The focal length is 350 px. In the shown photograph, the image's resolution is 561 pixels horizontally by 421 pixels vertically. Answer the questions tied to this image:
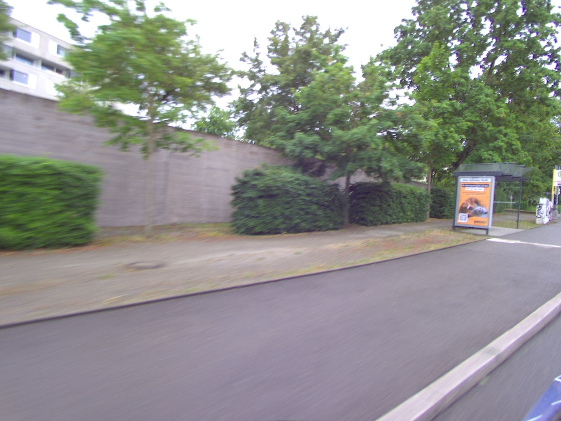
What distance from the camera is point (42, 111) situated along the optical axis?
1010cm

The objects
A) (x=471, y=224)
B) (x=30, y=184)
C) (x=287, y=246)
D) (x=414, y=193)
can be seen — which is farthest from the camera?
(x=414, y=193)

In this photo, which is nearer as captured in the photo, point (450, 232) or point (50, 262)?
point (50, 262)

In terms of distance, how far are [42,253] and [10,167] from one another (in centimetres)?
170

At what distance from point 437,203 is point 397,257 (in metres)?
13.2

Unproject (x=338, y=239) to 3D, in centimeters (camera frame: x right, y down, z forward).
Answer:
(174, 84, 1043)

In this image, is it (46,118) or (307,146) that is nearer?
(46,118)

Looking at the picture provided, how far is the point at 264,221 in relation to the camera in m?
10.7

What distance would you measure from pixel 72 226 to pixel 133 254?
5.03ft

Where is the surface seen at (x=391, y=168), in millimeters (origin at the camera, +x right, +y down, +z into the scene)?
(3817, -1365, 11829)

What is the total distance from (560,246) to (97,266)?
1265cm

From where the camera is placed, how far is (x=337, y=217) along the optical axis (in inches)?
502

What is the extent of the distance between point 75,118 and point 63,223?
4.69 m

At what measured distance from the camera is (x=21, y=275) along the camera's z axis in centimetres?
529

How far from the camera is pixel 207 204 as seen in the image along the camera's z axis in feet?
44.3

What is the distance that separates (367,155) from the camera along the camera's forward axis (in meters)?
11.5

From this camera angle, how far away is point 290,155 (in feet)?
42.9

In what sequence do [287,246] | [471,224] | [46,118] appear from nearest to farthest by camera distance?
[287,246], [46,118], [471,224]

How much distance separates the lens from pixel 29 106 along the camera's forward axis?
993 centimetres

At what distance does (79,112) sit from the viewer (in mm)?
8807

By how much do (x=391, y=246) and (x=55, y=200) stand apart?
8.17m

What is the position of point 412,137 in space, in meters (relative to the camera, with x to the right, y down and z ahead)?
(4.84, -2.58, 12.61)

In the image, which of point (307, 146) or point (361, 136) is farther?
point (307, 146)
